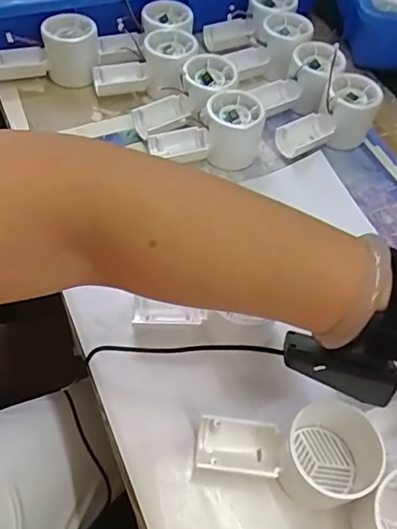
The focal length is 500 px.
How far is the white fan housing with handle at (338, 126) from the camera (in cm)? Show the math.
Edge pixels: (288, 159), (375, 81)
True span: about 12.2 cm
Span in pixels = sqrt((375 - 288)^2 + (159 - 81)^2) = 117 px
Depth = focal length * true span / span in pixels = 500 * 12.2 / 117 = 52.1 cm
